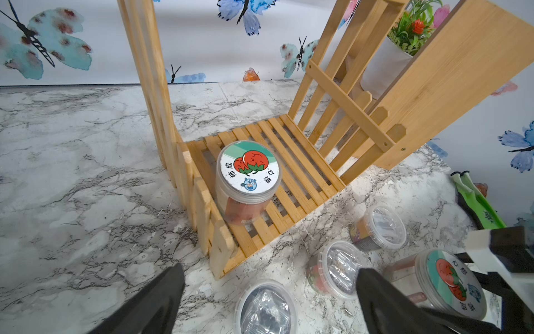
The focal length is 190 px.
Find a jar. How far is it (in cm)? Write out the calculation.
Pixel: (249, 171)
Opposite edges: (215, 182), (279, 183)
Size in the image = √((279 − 215)² + (183 − 182)²) = 64 px
Actual size ≈ 7.6 cm
Depth = focal length × actual size ÷ size in the image = 190 × 7.6 ÷ 64 = 22.6 cm
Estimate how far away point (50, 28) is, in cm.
29.6
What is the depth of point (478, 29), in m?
0.26
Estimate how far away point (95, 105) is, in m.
0.34
